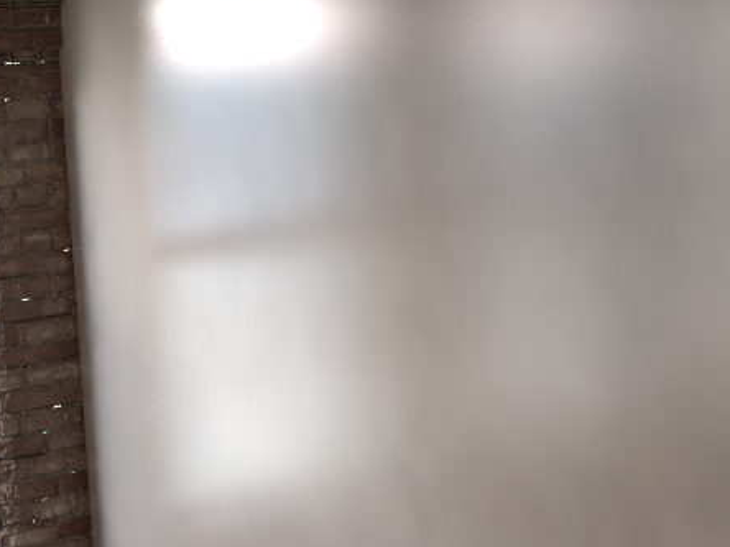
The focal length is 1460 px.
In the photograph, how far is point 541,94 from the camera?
2.81 metres

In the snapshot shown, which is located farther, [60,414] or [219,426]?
[60,414]

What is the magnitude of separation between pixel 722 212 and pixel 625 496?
0.61 metres

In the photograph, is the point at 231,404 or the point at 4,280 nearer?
the point at 231,404

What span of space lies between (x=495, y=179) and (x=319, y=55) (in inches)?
28.5

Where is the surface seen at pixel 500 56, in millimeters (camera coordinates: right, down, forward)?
(271, -434, 2900)

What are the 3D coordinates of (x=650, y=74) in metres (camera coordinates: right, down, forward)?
(0.50, -0.35, 2.56)

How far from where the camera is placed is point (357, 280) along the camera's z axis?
3.47 metres

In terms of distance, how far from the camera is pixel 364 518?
358cm

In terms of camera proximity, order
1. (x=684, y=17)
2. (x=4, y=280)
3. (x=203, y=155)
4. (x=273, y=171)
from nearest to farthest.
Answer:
(x=684, y=17) → (x=273, y=171) → (x=203, y=155) → (x=4, y=280)

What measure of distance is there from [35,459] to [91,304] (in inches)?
22.7

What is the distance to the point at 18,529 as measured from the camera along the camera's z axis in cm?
504

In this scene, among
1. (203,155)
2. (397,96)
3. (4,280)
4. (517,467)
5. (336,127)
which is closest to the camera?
(517,467)

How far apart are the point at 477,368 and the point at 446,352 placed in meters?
0.11

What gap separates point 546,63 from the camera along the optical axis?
9.13 ft

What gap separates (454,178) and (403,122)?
22 centimetres

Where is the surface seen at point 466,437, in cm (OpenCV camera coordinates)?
(21, 35, 317)

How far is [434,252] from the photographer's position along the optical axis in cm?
318

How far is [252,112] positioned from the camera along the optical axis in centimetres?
381

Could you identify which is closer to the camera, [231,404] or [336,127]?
[336,127]

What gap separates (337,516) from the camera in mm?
3685

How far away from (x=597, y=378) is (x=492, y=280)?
1.13 feet

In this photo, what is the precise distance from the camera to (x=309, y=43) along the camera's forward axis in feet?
11.5
